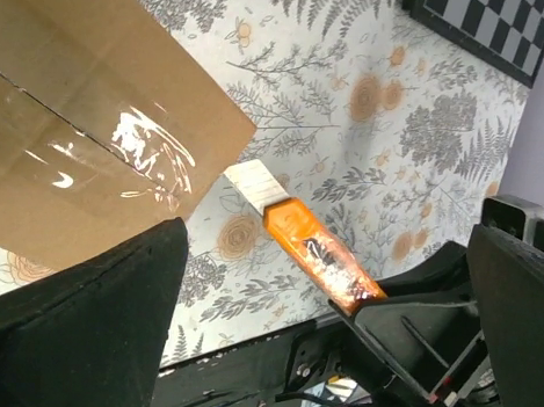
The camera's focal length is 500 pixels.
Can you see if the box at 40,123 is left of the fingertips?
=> yes
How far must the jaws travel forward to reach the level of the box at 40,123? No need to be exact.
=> 4 cm
